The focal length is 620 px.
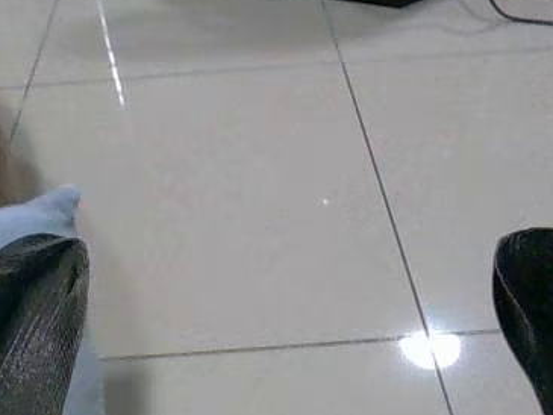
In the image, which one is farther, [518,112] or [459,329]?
[518,112]

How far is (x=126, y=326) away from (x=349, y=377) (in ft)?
0.88

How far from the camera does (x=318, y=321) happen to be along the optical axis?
740 mm

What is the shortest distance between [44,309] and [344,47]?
1111 mm

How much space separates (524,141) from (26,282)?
971mm

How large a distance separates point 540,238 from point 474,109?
3.162 ft

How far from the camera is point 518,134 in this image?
3.160 feet

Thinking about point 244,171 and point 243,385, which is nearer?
point 243,385

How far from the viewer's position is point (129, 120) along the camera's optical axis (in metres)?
0.99

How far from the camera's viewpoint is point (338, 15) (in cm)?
121.4

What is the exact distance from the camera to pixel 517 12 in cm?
120.8

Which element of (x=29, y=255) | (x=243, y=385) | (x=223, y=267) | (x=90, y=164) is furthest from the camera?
(x=90, y=164)

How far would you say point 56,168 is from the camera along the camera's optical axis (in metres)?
0.91

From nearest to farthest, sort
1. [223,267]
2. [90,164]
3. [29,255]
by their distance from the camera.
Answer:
[29,255]
[223,267]
[90,164]

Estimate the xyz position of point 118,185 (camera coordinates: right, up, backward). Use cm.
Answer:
(-23.3, 3.2, -89.0)

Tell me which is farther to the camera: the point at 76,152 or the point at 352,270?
the point at 76,152

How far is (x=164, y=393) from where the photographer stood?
0.67 m

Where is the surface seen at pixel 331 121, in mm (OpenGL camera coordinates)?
(84, 137, -988)

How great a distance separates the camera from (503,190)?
34.89 inches

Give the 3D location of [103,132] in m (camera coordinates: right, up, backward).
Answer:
(-0.279, 0.120, -0.972)

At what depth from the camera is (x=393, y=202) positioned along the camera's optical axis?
872mm

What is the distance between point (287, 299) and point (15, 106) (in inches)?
23.50
